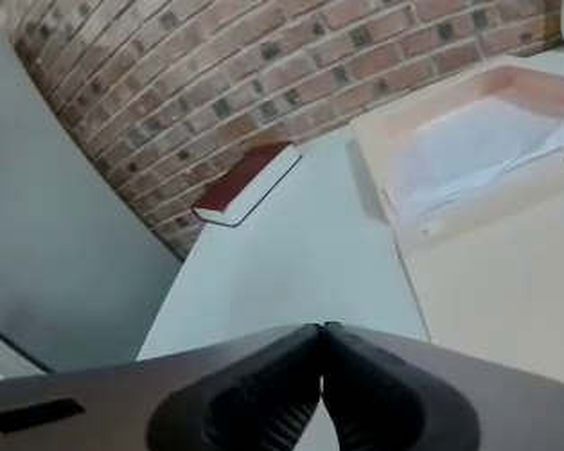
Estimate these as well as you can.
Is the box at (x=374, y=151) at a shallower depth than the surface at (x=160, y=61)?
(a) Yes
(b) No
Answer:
a
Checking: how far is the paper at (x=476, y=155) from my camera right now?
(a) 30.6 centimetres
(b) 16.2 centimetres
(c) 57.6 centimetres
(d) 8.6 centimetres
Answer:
a
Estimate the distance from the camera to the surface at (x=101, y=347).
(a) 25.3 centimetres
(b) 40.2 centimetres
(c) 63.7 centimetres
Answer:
c
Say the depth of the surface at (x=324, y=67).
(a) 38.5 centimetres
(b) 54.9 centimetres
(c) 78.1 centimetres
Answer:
b
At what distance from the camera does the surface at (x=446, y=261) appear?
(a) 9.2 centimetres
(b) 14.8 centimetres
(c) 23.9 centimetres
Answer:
c
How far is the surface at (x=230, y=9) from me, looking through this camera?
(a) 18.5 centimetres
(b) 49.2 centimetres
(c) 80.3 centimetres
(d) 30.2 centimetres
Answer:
b
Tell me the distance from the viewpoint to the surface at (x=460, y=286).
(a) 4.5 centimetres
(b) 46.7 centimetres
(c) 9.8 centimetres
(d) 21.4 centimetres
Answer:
d
